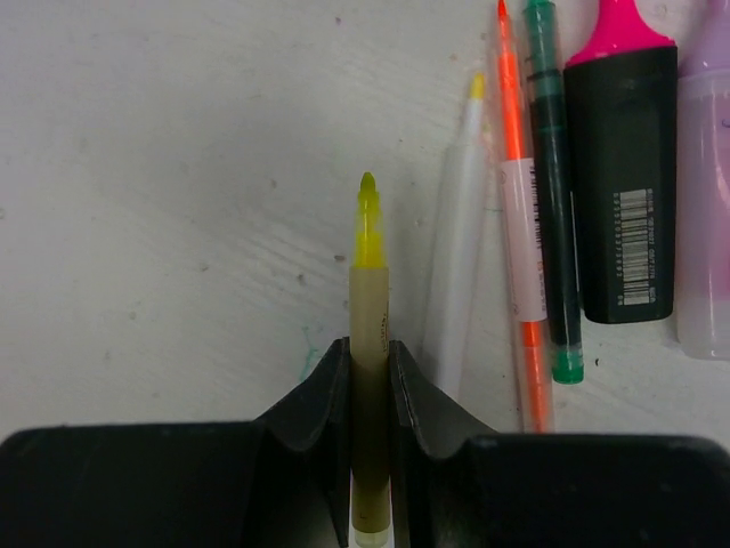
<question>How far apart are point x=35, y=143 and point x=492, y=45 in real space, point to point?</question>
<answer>6 in</answer>
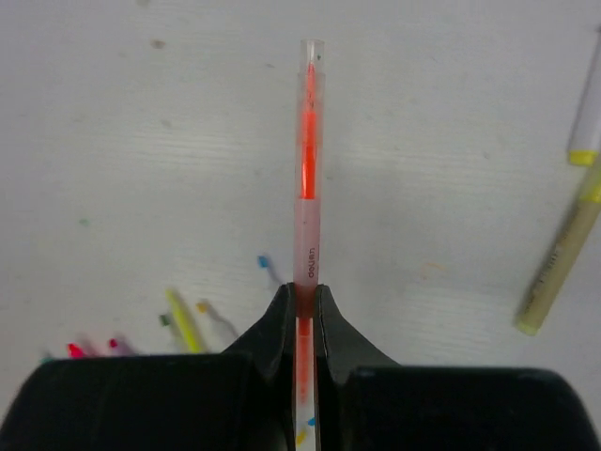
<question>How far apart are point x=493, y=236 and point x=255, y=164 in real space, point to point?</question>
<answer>6 in</answer>
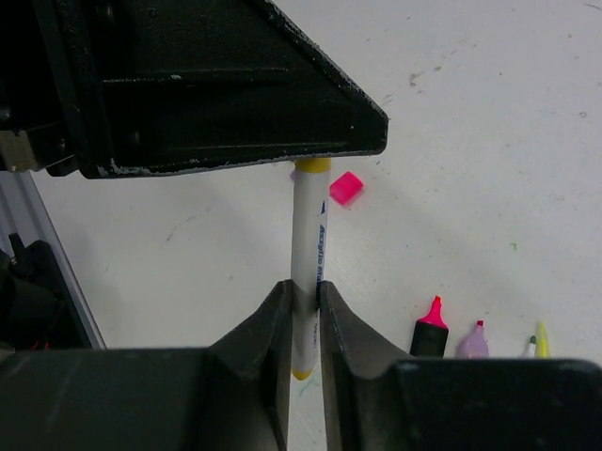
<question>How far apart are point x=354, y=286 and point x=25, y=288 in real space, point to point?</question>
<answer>13 in</answer>
